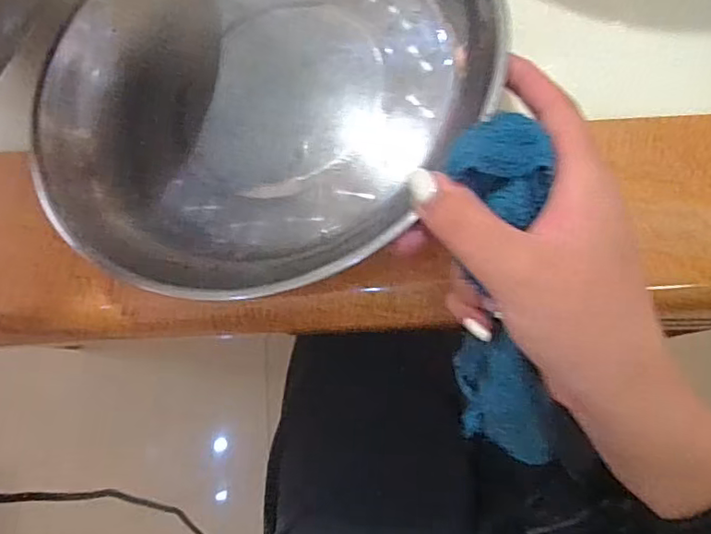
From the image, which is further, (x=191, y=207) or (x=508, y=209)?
(x=191, y=207)

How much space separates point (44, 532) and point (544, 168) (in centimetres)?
110.2

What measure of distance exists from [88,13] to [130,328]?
164mm

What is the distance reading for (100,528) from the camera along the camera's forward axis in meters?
1.04

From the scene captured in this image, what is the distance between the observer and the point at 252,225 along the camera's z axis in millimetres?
272

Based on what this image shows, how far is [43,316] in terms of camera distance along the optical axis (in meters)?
0.31

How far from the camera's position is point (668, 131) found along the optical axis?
27.2 centimetres

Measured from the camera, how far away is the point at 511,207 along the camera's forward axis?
0.680ft

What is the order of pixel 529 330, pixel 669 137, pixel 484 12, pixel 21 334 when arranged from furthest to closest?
pixel 21 334
pixel 669 137
pixel 484 12
pixel 529 330

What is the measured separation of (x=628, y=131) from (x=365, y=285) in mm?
153

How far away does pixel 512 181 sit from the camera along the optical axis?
20.7cm

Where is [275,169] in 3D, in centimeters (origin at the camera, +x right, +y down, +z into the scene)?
(-3.7, -4.8, 27.9)

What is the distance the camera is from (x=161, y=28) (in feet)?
1.02

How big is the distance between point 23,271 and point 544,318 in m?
0.26

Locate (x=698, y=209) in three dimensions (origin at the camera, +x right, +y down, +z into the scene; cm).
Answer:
(16.7, -2.8, 26.3)

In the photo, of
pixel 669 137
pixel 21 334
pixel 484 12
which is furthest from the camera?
pixel 21 334

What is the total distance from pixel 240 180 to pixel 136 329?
0.09 meters

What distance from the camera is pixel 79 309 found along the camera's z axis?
0.997ft

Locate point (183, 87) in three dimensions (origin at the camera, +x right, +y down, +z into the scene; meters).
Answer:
(-0.087, -0.093, 0.302)

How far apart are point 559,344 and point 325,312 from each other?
0.13m

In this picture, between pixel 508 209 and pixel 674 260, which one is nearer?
pixel 508 209

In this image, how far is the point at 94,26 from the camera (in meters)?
0.31
